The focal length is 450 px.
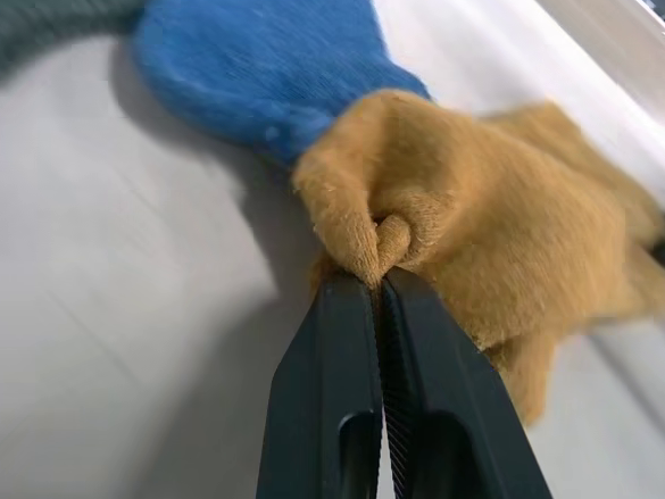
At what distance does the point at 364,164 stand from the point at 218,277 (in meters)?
0.04

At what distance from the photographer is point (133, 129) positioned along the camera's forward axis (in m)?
0.11

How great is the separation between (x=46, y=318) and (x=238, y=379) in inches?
1.46

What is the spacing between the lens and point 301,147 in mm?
108

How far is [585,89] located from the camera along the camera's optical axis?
11.02 inches

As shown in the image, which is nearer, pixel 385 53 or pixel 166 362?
pixel 166 362

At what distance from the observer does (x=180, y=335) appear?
0.09 m

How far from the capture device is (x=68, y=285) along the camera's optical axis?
8.5 cm

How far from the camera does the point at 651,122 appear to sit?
30.2 cm

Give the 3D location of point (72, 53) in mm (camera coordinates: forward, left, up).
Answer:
(112, 67, 50)

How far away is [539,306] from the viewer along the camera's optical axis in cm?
10.2

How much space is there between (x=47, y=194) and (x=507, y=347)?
106mm

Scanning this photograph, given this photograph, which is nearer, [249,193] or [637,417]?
[249,193]

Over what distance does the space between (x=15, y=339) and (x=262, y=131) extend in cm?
6.8

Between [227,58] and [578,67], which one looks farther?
[578,67]

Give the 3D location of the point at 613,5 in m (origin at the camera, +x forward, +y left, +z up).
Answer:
(0.391, -0.248, 0.217)

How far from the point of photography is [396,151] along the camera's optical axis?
0.349 ft

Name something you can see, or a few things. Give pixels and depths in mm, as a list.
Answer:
- fabric [387, 234]: 94 mm
